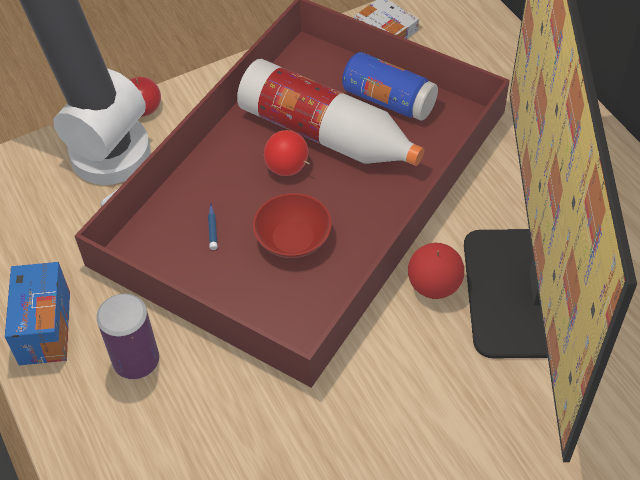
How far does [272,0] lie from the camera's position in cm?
313.2

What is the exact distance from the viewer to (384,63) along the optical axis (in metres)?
1.733

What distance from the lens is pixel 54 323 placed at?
1.437m

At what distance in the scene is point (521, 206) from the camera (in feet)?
5.368

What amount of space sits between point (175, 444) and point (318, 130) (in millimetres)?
542

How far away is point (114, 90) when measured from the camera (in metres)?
1.606

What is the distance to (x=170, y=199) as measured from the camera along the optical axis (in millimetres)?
1658

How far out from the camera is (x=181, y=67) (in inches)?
117.05

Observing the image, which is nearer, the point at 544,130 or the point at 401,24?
the point at 544,130

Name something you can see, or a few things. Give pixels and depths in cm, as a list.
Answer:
- bowl [292, 225]: 161.6 cm
- monitor [560, 224]: 127.6 cm

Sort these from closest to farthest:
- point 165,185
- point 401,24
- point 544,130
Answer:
point 544,130, point 165,185, point 401,24

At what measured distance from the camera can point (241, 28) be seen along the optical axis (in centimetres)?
306.3

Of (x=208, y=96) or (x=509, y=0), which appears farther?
(x=509, y=0)

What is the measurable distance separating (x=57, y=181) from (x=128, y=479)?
0.535 metres

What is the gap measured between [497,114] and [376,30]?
248 millimetres

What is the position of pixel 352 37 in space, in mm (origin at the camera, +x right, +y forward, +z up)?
(56, 1818, 346)

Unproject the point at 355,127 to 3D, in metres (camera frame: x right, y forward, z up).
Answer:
(0.054, 1.631, 0.173)

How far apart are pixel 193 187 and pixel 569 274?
2.195 feet
